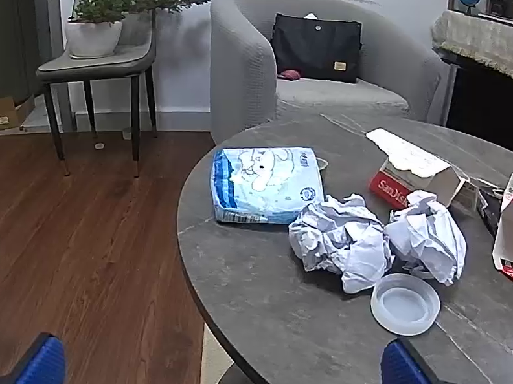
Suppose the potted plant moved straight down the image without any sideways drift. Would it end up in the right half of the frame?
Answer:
No
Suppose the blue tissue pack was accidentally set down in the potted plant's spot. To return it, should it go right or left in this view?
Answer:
Right
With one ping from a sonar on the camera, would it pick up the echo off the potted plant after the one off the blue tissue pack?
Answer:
Yes
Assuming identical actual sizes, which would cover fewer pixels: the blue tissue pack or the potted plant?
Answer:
The potted plant
